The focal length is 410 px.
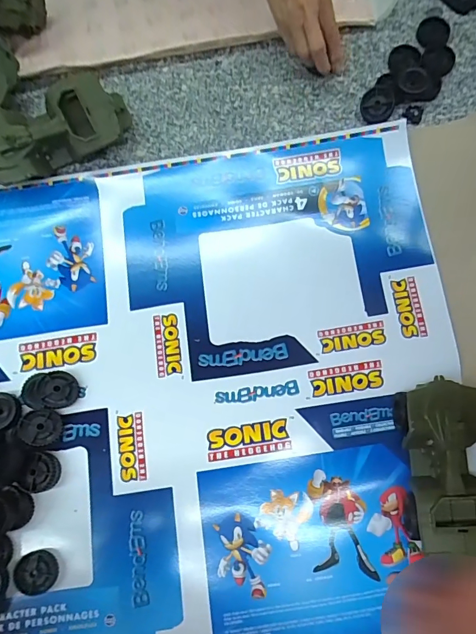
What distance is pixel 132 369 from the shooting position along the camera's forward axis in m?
0.514

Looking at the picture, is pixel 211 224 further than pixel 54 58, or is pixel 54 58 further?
pixel 54 58

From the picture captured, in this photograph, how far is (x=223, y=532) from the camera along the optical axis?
16.91 inches

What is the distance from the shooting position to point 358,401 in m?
0.457

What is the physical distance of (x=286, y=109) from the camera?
2.017 feet

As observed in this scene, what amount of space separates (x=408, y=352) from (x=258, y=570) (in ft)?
0.983

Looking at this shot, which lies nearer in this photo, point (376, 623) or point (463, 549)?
point (463, 549)

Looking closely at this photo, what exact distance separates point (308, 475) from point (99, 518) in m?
0.241

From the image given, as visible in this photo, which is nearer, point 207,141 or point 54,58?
point 207,141

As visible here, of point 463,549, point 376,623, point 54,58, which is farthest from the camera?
point 54,58

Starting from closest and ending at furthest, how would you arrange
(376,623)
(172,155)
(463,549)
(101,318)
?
(463,549)
(376,623)
(101,318)
(172,155)

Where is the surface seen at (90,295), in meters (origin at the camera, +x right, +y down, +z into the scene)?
(-0.183, -0.020, 0.558)

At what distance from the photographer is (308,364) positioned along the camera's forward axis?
18.92 inches

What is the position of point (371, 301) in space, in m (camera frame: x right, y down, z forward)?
(0.165, -0.015, 0.493)

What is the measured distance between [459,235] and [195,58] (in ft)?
1.461

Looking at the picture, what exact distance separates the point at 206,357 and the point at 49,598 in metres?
0.317

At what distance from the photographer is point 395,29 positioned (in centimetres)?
64.1

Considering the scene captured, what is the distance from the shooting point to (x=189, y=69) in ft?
2.159

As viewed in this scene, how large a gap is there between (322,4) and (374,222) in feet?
0.869

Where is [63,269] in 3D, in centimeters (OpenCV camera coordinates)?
(-21.8, -5.4, 57.4)

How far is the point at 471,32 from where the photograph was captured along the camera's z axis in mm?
622

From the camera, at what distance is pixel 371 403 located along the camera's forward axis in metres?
0.454

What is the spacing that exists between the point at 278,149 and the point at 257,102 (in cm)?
8.8
